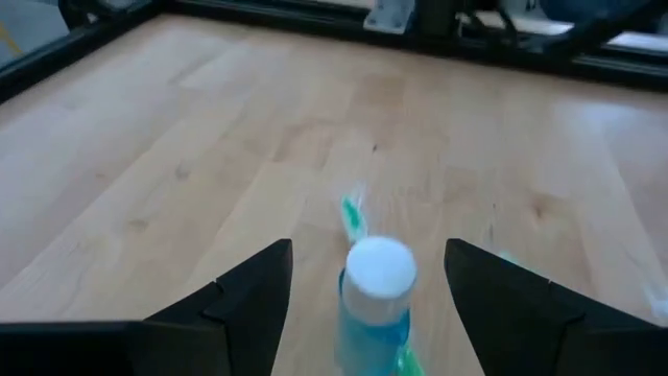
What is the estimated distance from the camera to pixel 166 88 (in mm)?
330

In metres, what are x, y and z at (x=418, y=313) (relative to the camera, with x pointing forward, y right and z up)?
(0.186, 0.045, -0.068)

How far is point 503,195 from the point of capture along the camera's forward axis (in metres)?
0.25

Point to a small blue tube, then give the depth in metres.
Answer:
(377, 303), 0.101 metres

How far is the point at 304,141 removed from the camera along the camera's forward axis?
0.933ft

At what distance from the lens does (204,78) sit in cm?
34.6

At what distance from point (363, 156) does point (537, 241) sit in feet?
0.45

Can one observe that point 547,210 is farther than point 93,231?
Yes

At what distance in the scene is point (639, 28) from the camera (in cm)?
33.3

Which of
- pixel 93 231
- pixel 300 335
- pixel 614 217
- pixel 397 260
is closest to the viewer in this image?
pixel 397 260

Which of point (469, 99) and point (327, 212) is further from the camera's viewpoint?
point (469, 99)

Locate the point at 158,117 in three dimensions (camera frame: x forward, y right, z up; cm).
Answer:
(29.8, -15.9, 6.6)

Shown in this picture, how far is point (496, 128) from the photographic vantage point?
0.31 meters

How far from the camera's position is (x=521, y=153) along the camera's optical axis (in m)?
0.29

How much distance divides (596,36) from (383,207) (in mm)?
315

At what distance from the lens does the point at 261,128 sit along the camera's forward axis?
0.961ft

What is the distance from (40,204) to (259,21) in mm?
327

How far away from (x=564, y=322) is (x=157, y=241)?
21.6 centimetres
